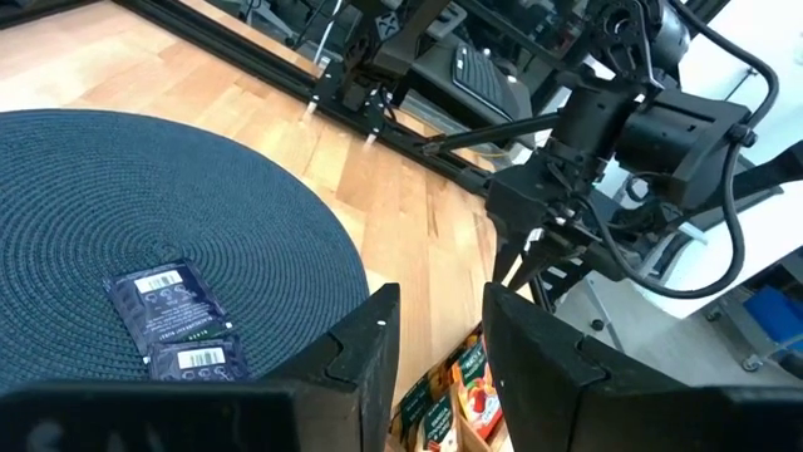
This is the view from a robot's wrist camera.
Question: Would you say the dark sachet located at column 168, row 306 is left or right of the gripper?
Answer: The dark sachet located at column 168, row 306 lies to the gripper's left.

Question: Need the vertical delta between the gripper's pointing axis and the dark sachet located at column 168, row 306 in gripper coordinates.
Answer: According to the wrist camera, the dark sachet located at column 168, row 306 sits relative to the claw's center line at 4 inches down.

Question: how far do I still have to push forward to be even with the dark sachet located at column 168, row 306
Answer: To be level with the dark sachet located at column 168, row 306, the gripper must still advance 7 inches.

